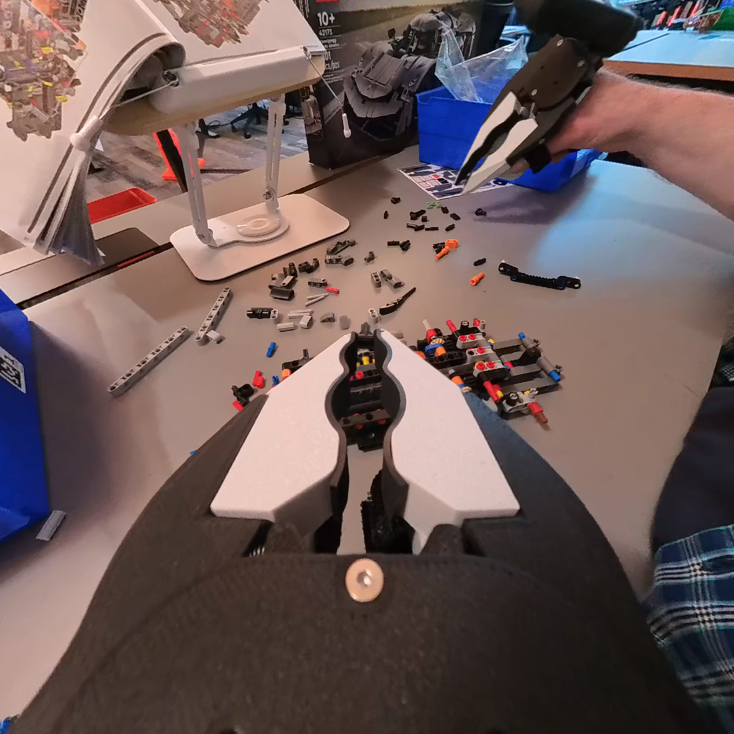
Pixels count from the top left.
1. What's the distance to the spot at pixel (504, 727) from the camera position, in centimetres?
approx. 3.6 cm
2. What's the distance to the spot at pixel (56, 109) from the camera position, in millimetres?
approx. 214 mm
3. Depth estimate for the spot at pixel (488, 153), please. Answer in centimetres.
approx. 38.9 cm
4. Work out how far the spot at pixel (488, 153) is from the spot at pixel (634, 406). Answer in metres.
approx. 0.339 m
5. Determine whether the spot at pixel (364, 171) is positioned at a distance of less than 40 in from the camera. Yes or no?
yes
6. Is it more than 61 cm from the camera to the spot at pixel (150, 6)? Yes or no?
no
